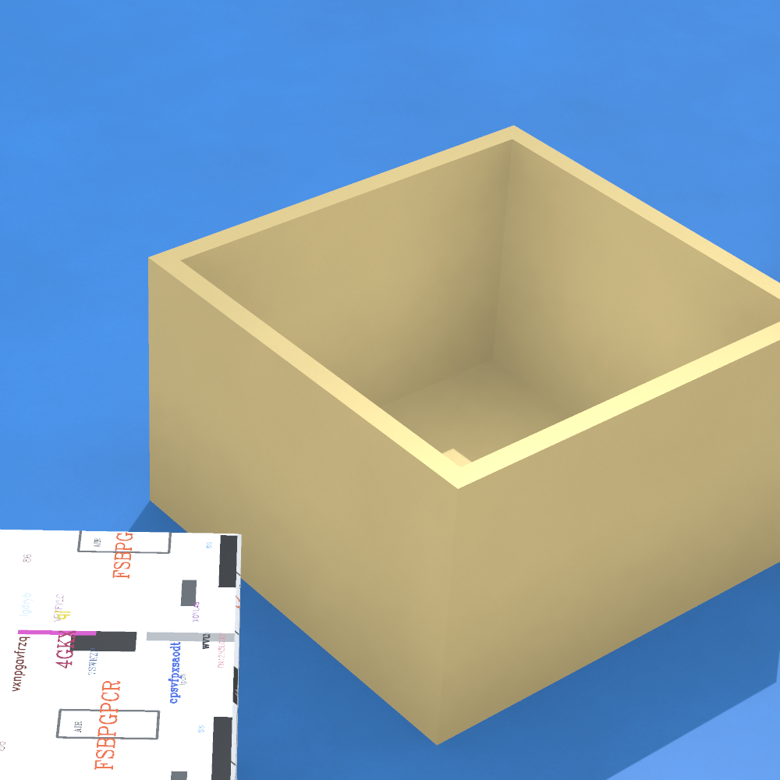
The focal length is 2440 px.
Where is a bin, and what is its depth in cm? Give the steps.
Position in the image: (475, 362)
Endpoints: (385, 171), (567, 674)
Size in the image = sqrt((567 - 385)^2 + (674 - 171)^2) = 535 px
True size: about 13.1 cm
Distance from the camera = focal length * true size / size in the image = 2440 * 13.1 / 535 = 59.7 cm
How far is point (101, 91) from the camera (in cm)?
76.3
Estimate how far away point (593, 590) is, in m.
0.536
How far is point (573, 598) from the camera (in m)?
0.532
